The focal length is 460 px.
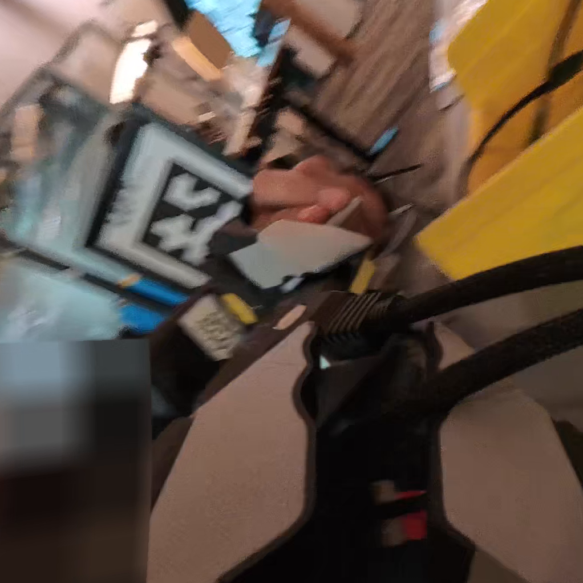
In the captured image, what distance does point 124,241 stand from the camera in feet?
2.625

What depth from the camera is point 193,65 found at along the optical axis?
242.2cm

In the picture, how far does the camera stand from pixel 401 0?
4526 mm

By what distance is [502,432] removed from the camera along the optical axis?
8.1cm

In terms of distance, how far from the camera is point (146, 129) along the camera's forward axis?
0.736m

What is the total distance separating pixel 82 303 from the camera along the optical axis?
4.647m

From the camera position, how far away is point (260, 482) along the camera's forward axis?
7.7 centimetres

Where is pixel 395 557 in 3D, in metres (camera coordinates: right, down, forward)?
(0.094, 0.242, 0.373)

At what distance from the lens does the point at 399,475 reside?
352 mm

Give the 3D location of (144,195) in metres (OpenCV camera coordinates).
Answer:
(-0.207, -0.131, 0.774)

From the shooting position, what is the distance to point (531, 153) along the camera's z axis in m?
0.238

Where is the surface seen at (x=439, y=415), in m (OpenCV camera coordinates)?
(0.032, 0.027, 0.091)
